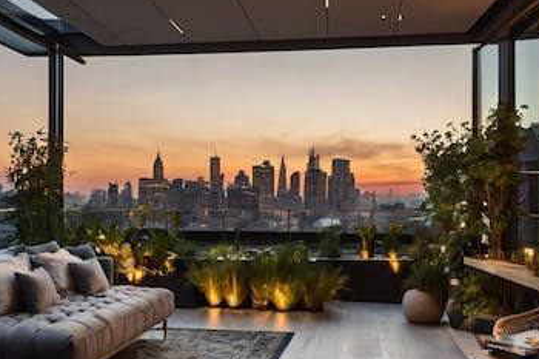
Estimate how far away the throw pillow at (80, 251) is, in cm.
566.2
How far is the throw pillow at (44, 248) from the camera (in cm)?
532.6
